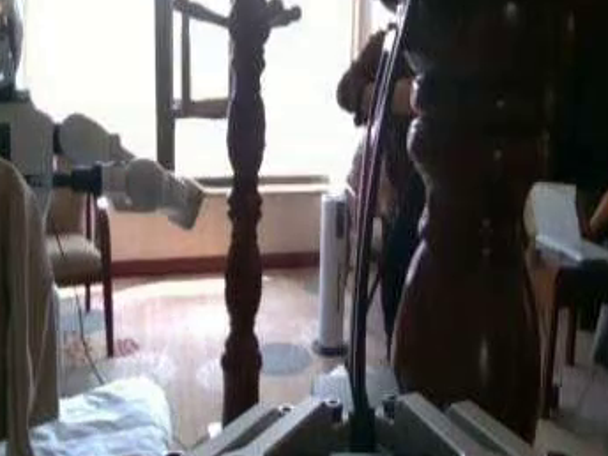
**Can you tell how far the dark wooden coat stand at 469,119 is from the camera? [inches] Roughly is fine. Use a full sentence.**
The range from the camera to the dark wooden coat stand at 469,119 is 11 in.

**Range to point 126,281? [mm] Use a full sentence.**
Point 126,281 lies at roughly 4310 mm from the camera.

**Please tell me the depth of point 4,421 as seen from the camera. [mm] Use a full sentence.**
Point 4,421 has a depth from the camera of 1215 mm.

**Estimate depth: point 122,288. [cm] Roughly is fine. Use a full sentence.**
In camera coordinates, point 122,288 has a depth of 417 cm.

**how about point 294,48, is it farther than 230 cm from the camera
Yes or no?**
Yes.

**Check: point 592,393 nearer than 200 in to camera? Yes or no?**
Yes.

